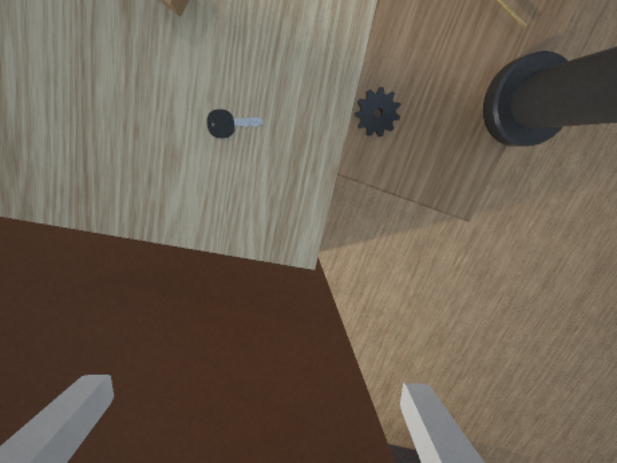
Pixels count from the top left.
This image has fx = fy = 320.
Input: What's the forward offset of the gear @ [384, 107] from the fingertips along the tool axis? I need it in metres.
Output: 0.289 metres
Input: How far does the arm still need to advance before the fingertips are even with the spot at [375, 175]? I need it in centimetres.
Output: 29.7 centimetres
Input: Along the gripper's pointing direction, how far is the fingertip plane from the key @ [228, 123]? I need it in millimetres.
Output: 281 millimetres
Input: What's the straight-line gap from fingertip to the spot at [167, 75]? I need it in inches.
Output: 13.2 inches
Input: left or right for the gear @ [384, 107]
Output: right
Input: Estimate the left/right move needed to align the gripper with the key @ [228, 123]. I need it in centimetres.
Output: left: 6.3 centimetres
